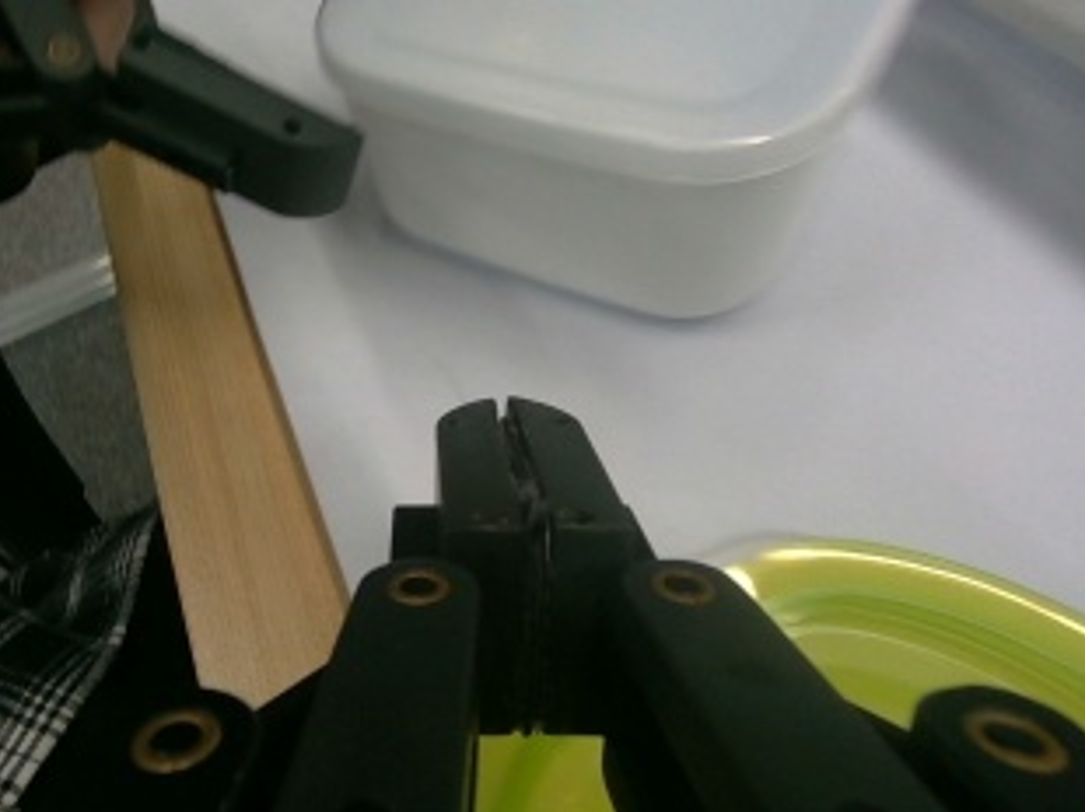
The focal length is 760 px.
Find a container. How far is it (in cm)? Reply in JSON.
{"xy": [600, 131], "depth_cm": 14.7}
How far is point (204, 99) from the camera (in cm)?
12.2
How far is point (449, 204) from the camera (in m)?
0.198
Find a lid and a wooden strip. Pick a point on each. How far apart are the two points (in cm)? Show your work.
Lid: pixel (533, 92), depth ~ 15.4 cm
Wooden strip: pixel (250, 540), depth ~ 20.7 cm
Difference in the image plane ~ 12.2 cm
Depth difference = 20.7 - 15.4 = 5.3 cm
Straight-line distance = sqrt(difference in the image plane**2 + depth difference**2) = sqrt(12.2**2 + 5.3**2) = 13.3 cm
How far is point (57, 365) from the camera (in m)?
1.096
